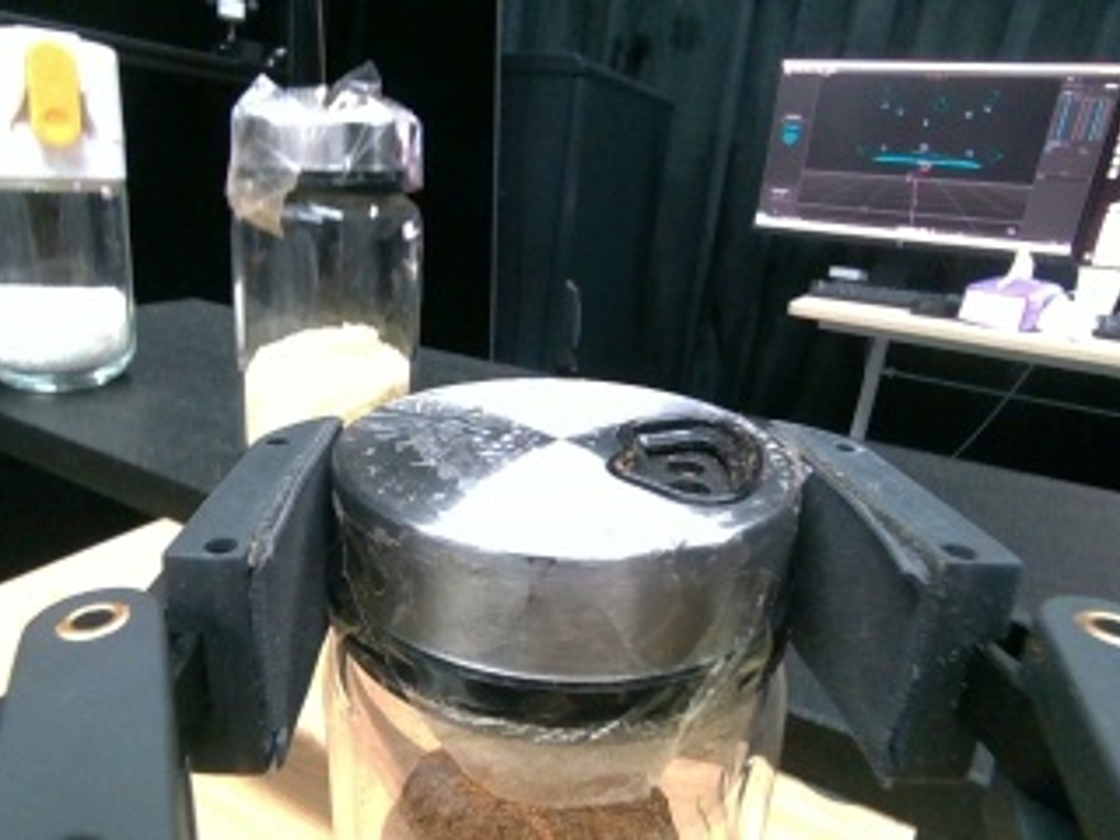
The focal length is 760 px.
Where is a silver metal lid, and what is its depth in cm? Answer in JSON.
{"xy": [565, 509], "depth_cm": 6.8}
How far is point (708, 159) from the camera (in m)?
1.994
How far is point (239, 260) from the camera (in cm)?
22.5
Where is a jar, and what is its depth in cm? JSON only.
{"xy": [323, 166], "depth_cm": 20.6}
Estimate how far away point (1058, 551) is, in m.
0.227
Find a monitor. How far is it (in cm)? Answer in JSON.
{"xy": [932, 152], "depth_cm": 152.3}
